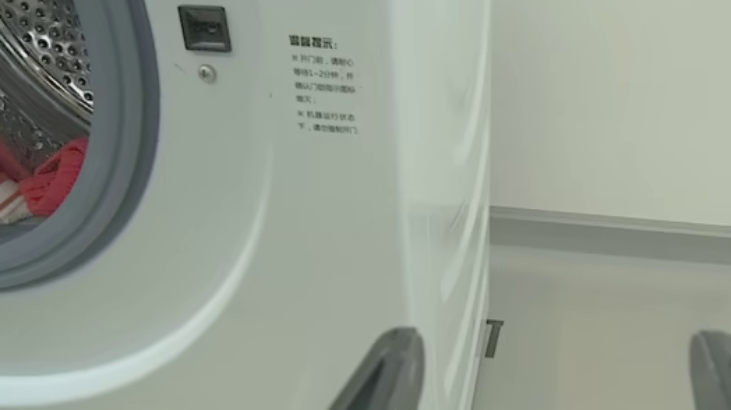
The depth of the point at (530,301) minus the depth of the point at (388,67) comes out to 57.3 centimeters.
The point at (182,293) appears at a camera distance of 41.3 centimeters.
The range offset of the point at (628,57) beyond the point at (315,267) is 46.8 centimeters.
